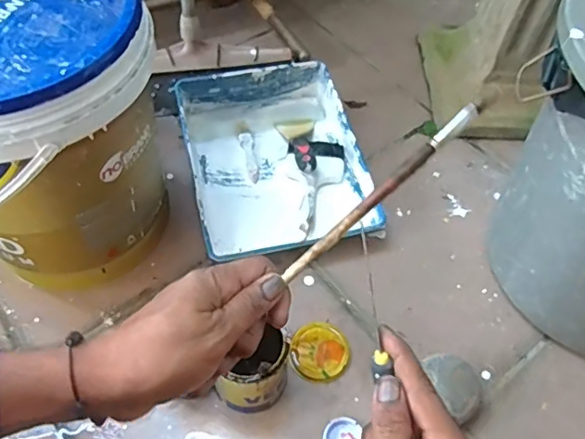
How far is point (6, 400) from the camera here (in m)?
0.289

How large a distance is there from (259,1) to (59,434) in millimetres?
866

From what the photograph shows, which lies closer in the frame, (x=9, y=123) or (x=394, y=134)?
(x=9, y=123)

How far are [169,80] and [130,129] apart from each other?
406 mm

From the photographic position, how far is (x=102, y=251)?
2.381 ft

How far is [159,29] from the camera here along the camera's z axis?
99.9 centimetres

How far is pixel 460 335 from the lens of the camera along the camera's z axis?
2.543 feet

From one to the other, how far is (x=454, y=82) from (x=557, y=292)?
467mm

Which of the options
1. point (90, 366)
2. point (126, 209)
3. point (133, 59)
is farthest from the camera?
point (126, 209)

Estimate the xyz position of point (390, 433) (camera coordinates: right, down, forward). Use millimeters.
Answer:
(59, 129, 327)

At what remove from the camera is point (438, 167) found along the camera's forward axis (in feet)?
3.079

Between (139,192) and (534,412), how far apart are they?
59.3cm

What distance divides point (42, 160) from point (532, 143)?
1.884ft

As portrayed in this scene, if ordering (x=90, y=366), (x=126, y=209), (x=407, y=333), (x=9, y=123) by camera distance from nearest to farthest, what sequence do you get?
(x=90, y=366) < (x=9, y=123) < (x=126, y=209) < (x=407, y=333)

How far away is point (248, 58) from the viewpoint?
997mm

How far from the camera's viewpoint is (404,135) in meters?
0.984

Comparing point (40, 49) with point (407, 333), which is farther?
point (407, 333)

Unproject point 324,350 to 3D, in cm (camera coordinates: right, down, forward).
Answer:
(4.4, 17.8, 73.8)

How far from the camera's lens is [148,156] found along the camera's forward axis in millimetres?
696

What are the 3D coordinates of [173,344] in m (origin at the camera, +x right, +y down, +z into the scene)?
(-0.069, 0.072, 0.314)

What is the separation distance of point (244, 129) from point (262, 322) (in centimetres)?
62.0

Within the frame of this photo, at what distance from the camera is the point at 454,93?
998 millimetres

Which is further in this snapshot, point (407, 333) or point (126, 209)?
point (407, 333)
